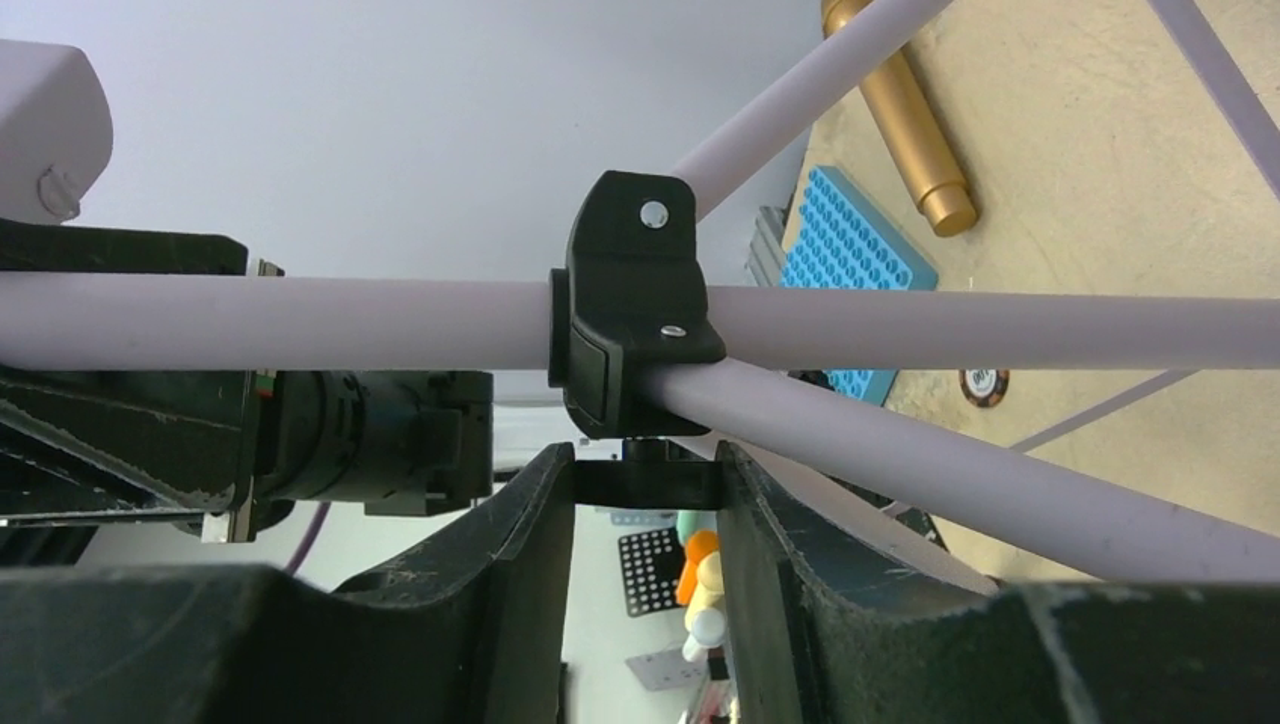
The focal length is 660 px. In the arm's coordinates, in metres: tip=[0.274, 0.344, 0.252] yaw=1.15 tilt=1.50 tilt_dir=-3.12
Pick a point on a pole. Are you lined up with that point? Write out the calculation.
Pole: at (1117, 534)
Going straight down, the gripper lands at: (643, 486)
Error right in the picture ≈ 0.069 m
Error up in the picture ≈ -0.014 m
Picture right, in the arm's axes = (cos(yaw), sin(yaw)) = (cos(1.15), sin(1.15)) = (0.408, 0.913)
Picture up, in the arm's axes = (-sin(yaw), cos(yaw)) = (-0.913, 0.408)
Move = error right · picture right + error up · picture up = 0.069 · (0.408, 0.913) + (-0.014) · (-0.913, 0.408) = (0.041, 0.057) m
New position = tip + move = (0.274, 0.344) + (0.041, 0.057) = (0.315, 0.401) m
Length of the move = √(0.041² + 0.057²) = 0.070 m
Lined up (within 0.02 m)? 0.070 ≥ 0.02, so no
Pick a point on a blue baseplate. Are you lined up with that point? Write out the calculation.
Blue baseplate: at (850, 252)
Going straight down, the gripper lands at: (643, 486)
Error right in the picture ≈ -0.266 m, after correcting for the viewing angle (in raw pixels, the point is right of the landing spot)
Error up in the picture ≈ 0.215 m
Picture right, in the arm's axes = (cos(yaw), sin(yaw)) = (cos(1.15), sin(1.15)) = (0.408, 0.913)
Picture up, in the arm's axes = (-sin(yaw), cos(yaw)) = (-0.913, 0.408)
Move = error right · picture right + error up · picture up = -0.266 · (0.408, 0.913) + 0.215 · (-0.913, 0.408) = (-0.305, -0.155) m
New position = tip + move = (0.274, 0.344) + (-0.305, -0.155) = (-0.031, 0.189) m
Length of the move = √((-0.305)² + (-0.155)²) = 0.342 m
Lined up (within 0.02 m)? 0.342 ≥ 0.02, so no
